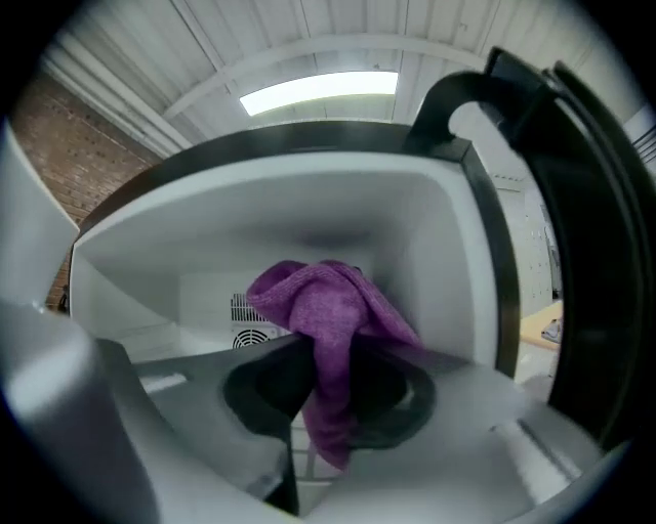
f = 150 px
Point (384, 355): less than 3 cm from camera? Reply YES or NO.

NO.

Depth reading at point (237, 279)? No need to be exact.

Around 24 cm.

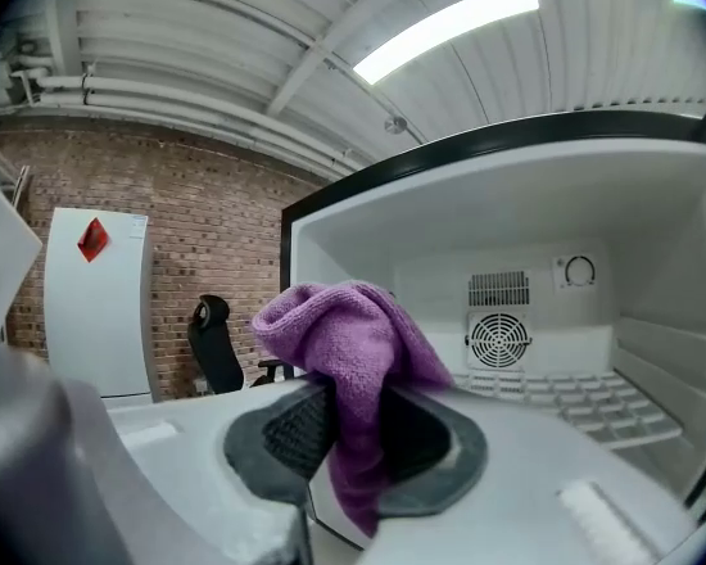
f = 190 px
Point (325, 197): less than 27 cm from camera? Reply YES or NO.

YES.

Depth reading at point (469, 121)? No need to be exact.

Around 146 cm.

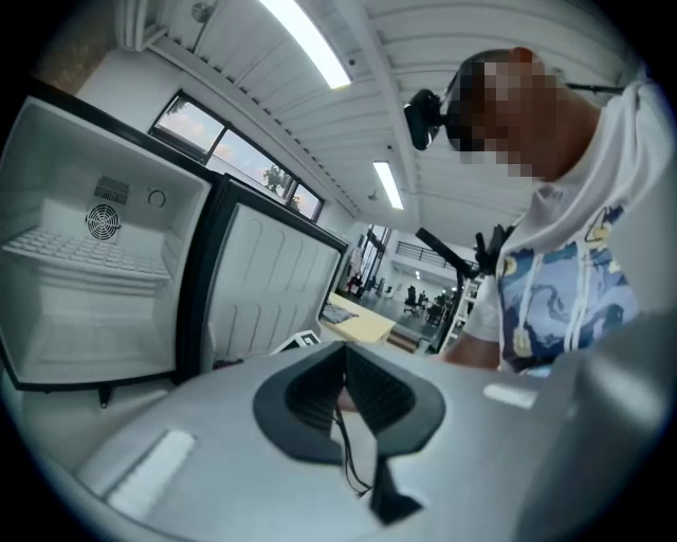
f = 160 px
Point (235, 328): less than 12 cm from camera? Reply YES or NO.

NO.

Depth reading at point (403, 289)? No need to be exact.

Around 400 cm.

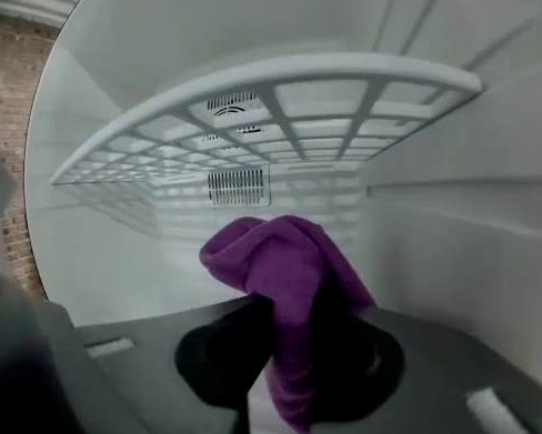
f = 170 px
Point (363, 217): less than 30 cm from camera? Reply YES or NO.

YES.

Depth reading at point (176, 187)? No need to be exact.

Around 27 cm.

